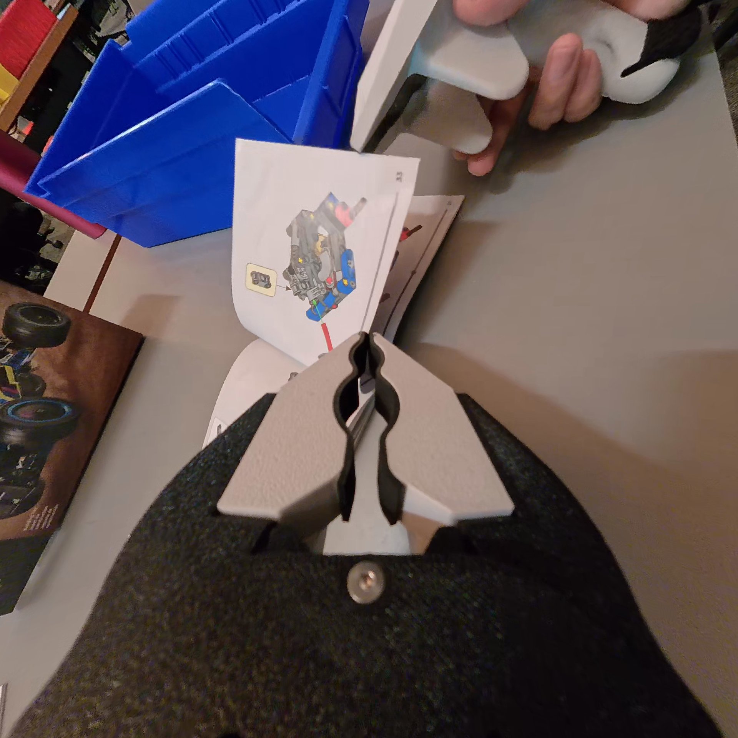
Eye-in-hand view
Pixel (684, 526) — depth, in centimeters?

11.3 cm

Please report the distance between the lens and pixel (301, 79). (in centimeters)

33.8 cm

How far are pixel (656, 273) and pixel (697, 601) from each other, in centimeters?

13.0 cm

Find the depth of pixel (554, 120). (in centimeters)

16.9 cm

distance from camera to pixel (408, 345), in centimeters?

18.5 cm

